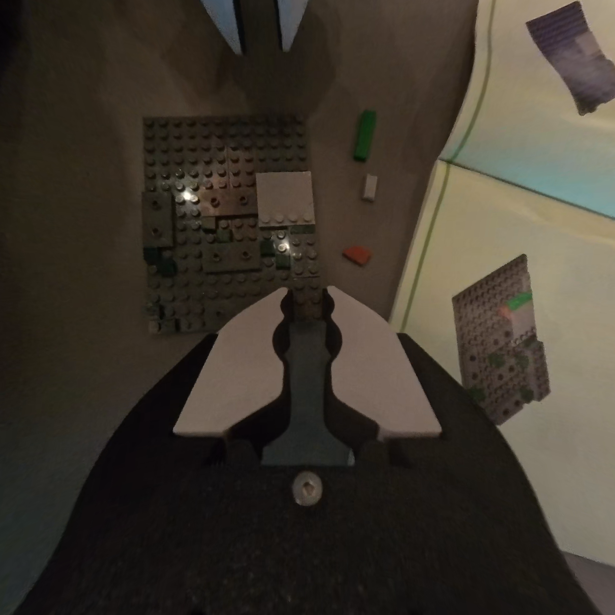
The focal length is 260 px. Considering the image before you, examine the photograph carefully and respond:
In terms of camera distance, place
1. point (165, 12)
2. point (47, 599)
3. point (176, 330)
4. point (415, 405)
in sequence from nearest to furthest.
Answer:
point (47, 599), point (415, 405), point (176, 330), point (165, 12)

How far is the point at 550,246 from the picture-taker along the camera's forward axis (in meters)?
0.158

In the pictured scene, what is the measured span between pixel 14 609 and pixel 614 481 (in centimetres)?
33.0

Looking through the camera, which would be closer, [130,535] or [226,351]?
[130,535]

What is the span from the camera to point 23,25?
158mm

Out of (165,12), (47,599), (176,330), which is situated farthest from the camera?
(165,12)

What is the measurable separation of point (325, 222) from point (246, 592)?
0.152 metres

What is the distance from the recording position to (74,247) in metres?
0.148

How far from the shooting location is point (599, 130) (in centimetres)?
14.4

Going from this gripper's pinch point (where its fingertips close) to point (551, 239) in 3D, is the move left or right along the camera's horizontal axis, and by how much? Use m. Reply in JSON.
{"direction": "right", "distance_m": 0.149}

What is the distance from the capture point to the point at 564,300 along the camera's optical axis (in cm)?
15.6

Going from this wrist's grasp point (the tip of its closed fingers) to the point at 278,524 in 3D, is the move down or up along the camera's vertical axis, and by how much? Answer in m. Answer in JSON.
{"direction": "down", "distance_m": 0.046}

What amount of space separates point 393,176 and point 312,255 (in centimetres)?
7.4

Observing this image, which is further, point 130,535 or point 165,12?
point 165,12

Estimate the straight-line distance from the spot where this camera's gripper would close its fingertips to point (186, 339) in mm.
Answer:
74

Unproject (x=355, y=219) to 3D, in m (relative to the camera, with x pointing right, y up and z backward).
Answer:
(0.029, 0.054, -0.157)

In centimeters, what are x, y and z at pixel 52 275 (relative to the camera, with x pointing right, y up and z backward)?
(-14.4, 1.8, -14.6)

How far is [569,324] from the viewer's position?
0.508 feet

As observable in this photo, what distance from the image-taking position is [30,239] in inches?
5.78

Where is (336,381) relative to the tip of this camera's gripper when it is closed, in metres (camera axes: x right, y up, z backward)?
(0.008, -0.030, 0.068)

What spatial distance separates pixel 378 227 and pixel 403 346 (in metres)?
0.093

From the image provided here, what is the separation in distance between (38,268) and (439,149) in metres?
0.249

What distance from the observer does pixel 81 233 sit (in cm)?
14.8

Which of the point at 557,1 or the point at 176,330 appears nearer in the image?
the point at 176,330

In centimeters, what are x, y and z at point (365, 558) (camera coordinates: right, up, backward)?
(0.9, -4.0, -4.1)

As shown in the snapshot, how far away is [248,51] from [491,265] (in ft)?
0.662

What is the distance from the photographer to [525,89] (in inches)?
5.75
